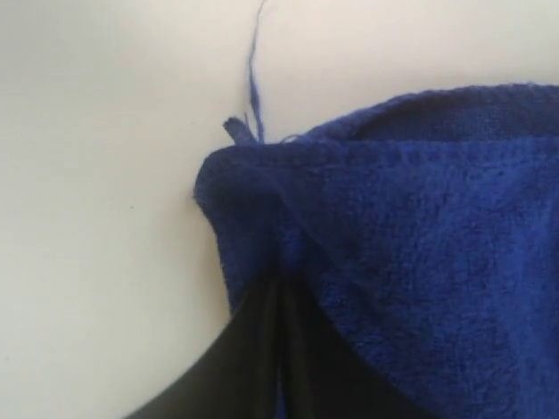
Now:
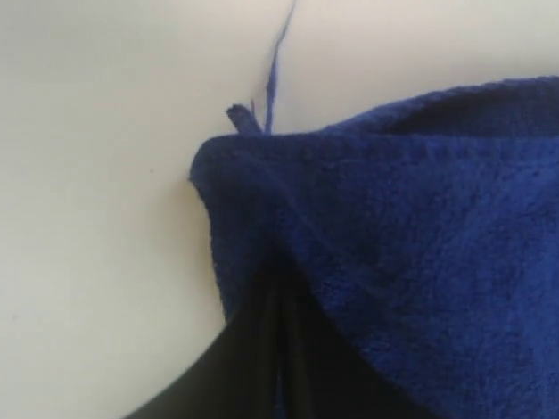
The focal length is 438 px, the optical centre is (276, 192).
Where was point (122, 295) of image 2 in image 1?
[109, 342]
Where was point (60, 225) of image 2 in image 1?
[48, 282]
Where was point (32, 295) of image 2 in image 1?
[25, 349]
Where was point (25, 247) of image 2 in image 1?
[16, 304]
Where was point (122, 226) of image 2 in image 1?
[105, 278]
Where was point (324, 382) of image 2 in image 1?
on the gripper
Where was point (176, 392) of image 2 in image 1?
on the gripper
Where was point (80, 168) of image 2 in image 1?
[64, 228]
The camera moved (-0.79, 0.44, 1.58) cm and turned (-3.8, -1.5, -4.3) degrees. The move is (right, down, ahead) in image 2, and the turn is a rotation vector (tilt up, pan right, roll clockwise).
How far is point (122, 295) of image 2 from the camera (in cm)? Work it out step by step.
Match in image 1: (109, 342)
Lens distortion: small
Corrected for the turn = (109, 342) rotated by (3.8, 1.5, 4.3) degrees = (116, 297)
Parallax in x = 116 - 122 = -6 px, too small to triangulate
Depth by eye ≈ 14.0 cm
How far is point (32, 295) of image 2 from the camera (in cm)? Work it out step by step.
Match in image 1: (25, 349)
Lens distortion: small
Corrected for the turn = (25, 349) rotated by (3.8, 1.5, 4.3) degrees = (35, 297)
Parallax in x = 35 - 32 = 3 px, too small to triangulate
Depth by eye ≈ 14.3 cm
